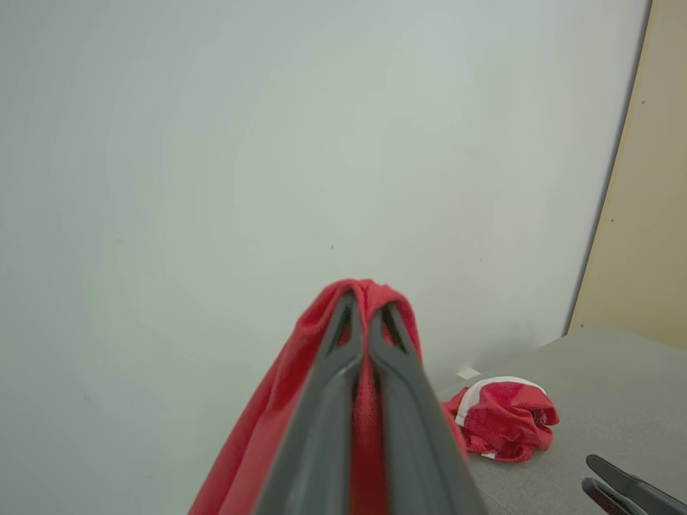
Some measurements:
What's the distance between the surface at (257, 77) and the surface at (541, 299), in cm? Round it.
It comes to 131 centimetres.
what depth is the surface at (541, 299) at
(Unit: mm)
Close to 1362 millimetres.
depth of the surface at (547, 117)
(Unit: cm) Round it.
Somewhere near 109 centimetres.
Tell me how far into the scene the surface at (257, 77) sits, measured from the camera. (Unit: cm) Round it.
Somewhere near 56 centimetres.
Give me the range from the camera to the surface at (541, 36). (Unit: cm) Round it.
Approximately 99 centimetres.
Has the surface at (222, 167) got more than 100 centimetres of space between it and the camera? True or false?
False
